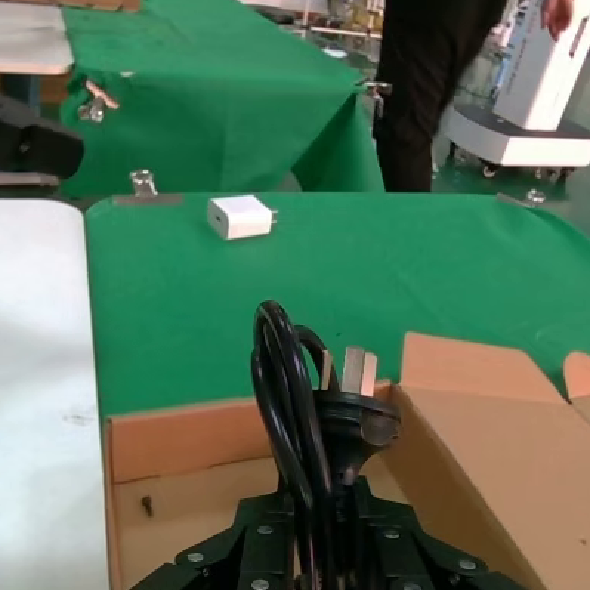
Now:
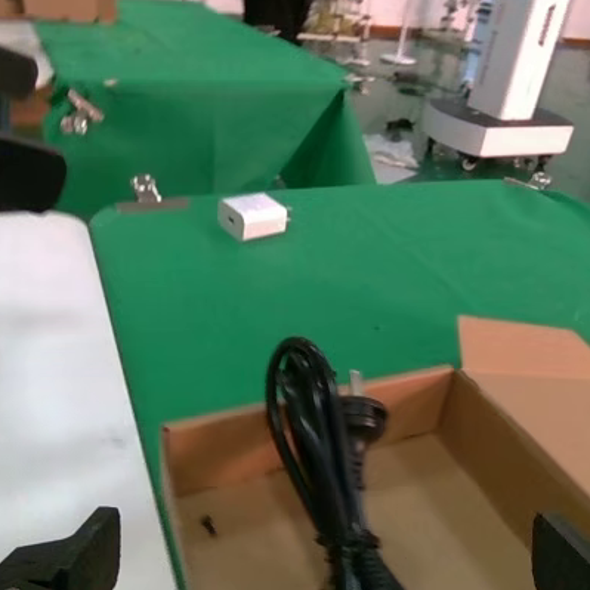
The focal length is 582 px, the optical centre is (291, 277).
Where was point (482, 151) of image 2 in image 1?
[504, 159]
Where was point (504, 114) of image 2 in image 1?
[529, 124]
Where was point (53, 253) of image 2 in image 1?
[48, 240]
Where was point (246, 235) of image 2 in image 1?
[230, 235]
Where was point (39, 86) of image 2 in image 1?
[59, 73]
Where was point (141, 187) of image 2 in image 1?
[139, 181]
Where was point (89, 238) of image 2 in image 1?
[83, 228]
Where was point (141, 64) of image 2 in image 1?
[160, 57]
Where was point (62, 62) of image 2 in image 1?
[83, 51]
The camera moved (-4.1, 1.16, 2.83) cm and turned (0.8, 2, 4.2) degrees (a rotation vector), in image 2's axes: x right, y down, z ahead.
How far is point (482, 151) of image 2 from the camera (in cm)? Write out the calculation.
Same point in image 1: (504, 159)
Lens distortion: small
With the camera's turn undone = (504, 159) rotated by (-0.8, -2, -4.2) degrees = (472, 154)
Parallax in x = 472 - 482 = -10 px
Pixels from centre = 472 - 291 = 181 px
Depth = (focal length * move right - pixels from centre * move ahead) / parallax = (582 * (-4.1) - 181 * 2.83) / (-10) = (-2386.2 - 512.23) / (-10) = -2898.43 / (-10) = 289.8 cm
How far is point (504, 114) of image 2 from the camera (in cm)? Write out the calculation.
Same point in image 1: (529, 124)
Lens distortion: small
With the camera's turn undone = (529, 124) rotated by (-0.8, -2, -4.2) degrees = (494, 119)
Parallax in x = 494 - 504 = -10 px
Pixels from centre = 494 - 291 = 203 px
Depth = (focal length * move right - pixels from centre * move ahead) / parallax = (582 * (-4.1) - 203 * 2.83) / (-10) = (-2386.2 - 574.49) / (-10) = -2960.69 / (-10) = 296.1 cm
